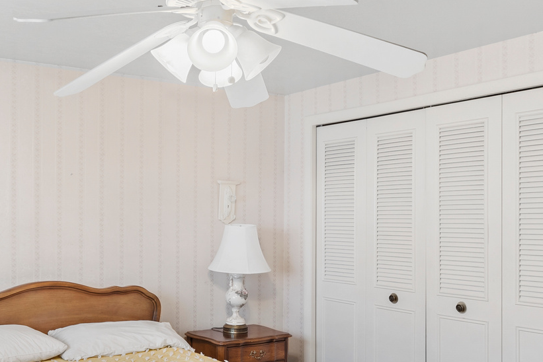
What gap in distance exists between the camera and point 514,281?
345 centimetres

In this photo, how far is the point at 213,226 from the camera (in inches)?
171

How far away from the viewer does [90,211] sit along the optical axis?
12.5 feet

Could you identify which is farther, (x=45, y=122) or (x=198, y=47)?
(x=45, y=122)

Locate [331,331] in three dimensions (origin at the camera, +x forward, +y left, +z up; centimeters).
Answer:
(435, -39, -102)

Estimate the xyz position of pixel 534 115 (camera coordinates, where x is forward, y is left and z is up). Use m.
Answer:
(3.43, -1.25, 0.29)

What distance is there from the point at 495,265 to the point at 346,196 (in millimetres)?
1098

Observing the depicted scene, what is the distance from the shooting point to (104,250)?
12.6 feet

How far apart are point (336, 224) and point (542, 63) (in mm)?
1545

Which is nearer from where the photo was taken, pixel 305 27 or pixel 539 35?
pixel 305 27

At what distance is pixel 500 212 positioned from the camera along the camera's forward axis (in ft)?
11.6

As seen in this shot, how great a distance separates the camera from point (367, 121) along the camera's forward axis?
166 inches

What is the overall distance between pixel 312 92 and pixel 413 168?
3.24 ft

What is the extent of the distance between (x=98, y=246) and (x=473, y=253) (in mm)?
2127

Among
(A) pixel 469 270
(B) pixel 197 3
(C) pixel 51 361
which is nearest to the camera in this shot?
(B) pixel 197 3

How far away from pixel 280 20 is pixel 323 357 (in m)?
2.91

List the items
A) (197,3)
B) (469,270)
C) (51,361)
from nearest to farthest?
(197,3) < (51,361) < (469,270)

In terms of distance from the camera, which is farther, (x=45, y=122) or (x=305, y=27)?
(x=45, y=122)

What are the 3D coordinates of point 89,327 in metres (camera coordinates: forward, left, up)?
(3.41, 1.00, -0.81)

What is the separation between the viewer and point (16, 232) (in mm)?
3530

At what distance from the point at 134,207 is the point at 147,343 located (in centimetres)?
97

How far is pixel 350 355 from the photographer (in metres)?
4.20

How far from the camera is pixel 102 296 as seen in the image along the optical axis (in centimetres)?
373
